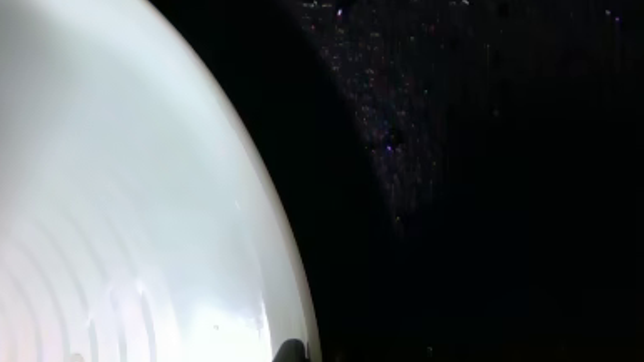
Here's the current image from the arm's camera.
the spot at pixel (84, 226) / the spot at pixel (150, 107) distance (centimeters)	3.0
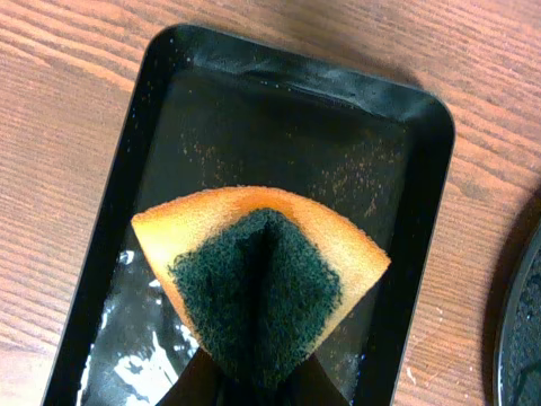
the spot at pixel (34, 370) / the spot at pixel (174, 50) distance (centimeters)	22.0
